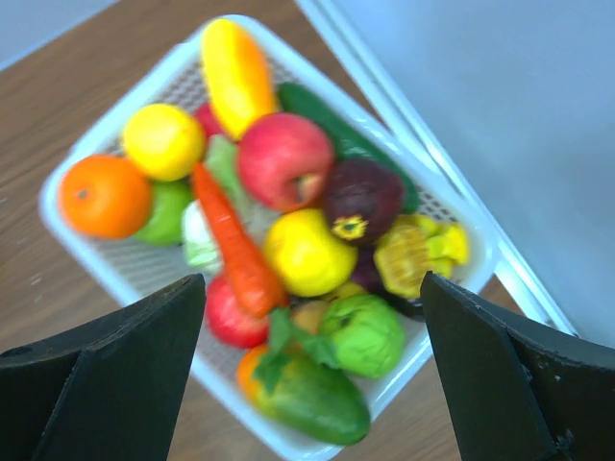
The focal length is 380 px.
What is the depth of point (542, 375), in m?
0.07
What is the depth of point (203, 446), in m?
0.41
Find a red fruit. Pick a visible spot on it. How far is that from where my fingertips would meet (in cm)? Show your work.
Where the fingertips would meet: pixel (311, 282), depth ~ 14.9 cm
Red fruit: pixel (284, 157), depth ~ 27.8 cm
Ahead = object depth - fingertip depth = 27.8 - 14.9 = 12.9 cm
Right of the fingertips ~ -2.1 cm
Down from the fingertips ~ -7.6 cm
Total distance = sqrt(ahead**2 + right**2 + down**2) = sqrt(12.9**2 + (-2.1)**2 + (-7.6)**2) = 15.1 cm
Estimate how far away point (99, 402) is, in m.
0.08
